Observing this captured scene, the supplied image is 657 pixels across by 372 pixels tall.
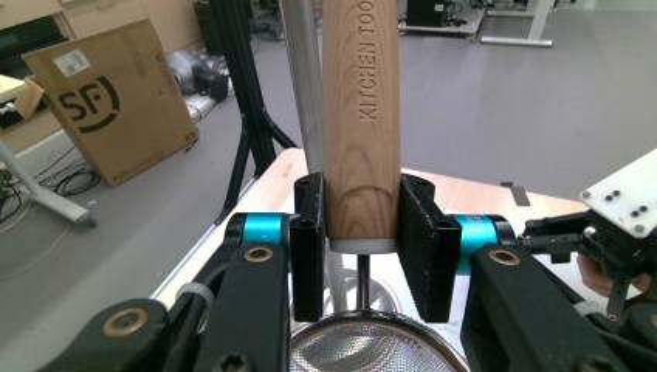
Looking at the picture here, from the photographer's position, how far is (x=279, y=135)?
1399 mm

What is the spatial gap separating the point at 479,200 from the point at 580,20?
3.25 meters

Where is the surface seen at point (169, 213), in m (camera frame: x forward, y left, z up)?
(1.472, 0.698, -0.118)

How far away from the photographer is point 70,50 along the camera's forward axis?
4.280 feet

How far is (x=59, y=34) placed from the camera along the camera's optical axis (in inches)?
79.38

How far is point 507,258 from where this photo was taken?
6.8 centimetres

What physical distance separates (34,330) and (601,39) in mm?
3659

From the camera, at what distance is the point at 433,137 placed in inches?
68.03

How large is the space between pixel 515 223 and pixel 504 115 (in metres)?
1.54

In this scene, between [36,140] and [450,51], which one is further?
[450,51]

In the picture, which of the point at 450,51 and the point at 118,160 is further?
the point at 450,51

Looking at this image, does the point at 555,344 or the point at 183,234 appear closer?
the point at 555,344

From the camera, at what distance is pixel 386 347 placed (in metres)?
0.08

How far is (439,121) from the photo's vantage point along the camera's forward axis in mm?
1828

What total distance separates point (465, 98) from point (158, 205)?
175.8 cm

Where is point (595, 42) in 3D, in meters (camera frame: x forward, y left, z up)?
(2.444, -1.956, 1.052)

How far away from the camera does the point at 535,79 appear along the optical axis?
2094 mm
